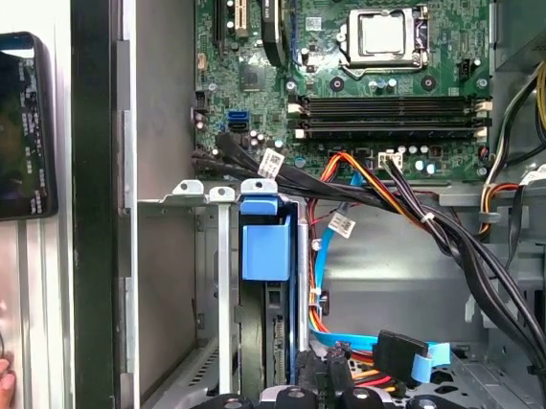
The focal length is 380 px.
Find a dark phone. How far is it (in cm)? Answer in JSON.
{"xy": [24, 191], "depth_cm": 33.9}
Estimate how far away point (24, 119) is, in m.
0.335
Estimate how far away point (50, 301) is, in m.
0.353
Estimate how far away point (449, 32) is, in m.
0.309
